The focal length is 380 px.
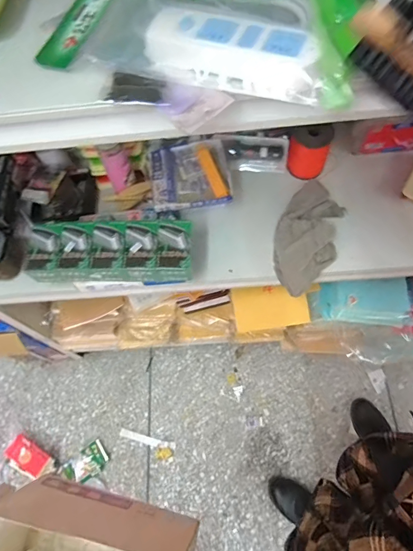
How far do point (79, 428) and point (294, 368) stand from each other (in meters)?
0.760

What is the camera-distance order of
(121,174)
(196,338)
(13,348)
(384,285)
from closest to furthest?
(121,174) < (384,285) < (196,338) < (13,348)

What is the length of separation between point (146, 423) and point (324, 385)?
60.1 centimetres

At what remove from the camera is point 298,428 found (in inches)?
48.00

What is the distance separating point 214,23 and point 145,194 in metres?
0.489

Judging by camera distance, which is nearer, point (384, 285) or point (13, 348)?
point (384, 285)

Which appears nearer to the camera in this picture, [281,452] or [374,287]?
[374,287]

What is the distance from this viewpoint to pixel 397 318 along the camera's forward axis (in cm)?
93.7

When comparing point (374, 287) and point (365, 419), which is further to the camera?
point (365, 419)

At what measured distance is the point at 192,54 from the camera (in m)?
0.376

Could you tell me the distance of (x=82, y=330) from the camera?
1.093 metres

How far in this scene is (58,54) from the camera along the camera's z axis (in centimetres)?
40.3

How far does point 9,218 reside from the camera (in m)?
0.841

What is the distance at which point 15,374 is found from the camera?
1383mm

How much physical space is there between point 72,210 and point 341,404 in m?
0.998

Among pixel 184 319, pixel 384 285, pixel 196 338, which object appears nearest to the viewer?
pixel 384 285

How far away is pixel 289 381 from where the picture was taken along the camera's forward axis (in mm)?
1288

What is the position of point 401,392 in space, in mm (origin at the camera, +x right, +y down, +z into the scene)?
(631, 379, 1239)

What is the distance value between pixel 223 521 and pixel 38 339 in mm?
767

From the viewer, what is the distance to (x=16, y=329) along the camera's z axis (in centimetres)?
103.5

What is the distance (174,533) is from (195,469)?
3.091 feet

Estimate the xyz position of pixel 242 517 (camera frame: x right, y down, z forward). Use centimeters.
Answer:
(10.6, 71.6, 113.2)

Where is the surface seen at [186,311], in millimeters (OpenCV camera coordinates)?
(-52, 97, 1025)
